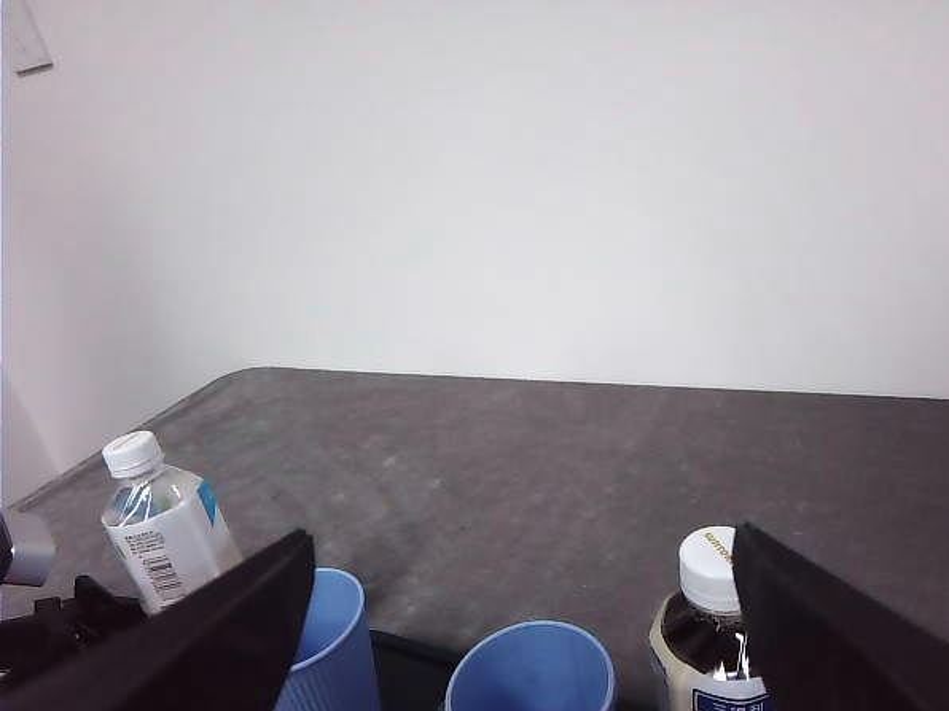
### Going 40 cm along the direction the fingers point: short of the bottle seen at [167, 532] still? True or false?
False

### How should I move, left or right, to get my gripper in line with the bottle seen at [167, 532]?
The answer is left.

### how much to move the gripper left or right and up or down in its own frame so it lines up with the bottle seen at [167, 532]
Go 21.5 cm to the left and 17.2 cm down.

